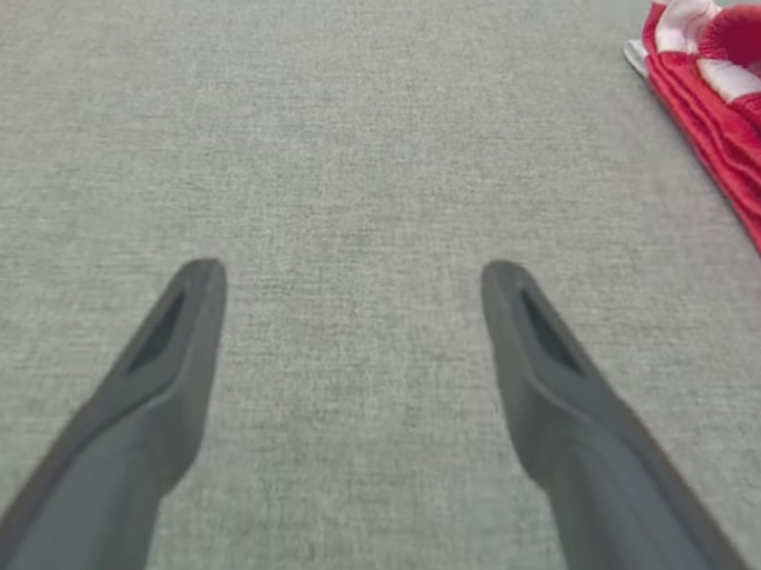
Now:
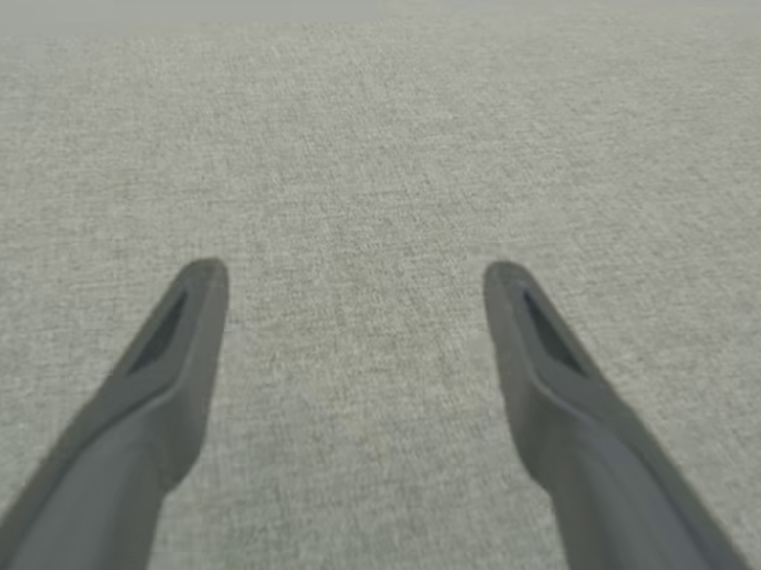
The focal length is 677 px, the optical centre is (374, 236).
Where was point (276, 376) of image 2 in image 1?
[532, 173]
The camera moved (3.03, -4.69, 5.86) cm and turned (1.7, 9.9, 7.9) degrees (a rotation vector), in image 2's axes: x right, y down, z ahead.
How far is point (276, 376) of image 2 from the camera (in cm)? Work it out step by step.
In image 1: (532, 173)
Lens distortion: small
With the camera's turn undone = (532, 173) rotated by (-1.7, -9.9, -7.9) degrees = (404, 182)
Shift in y = 182 − 376 = -194 px
Pixels from centre = 182 − 236 = -54 px
Depth = (focal length × move down − pixels from centre × move ahead) ÷ shift = (677 × (-4.69) − (-54) × 5.86) ÷ (-194) = (-3175.13 − (-316.44)) ÷ (-194) = -2858.69 ÷ (-194) = 14.7 cm
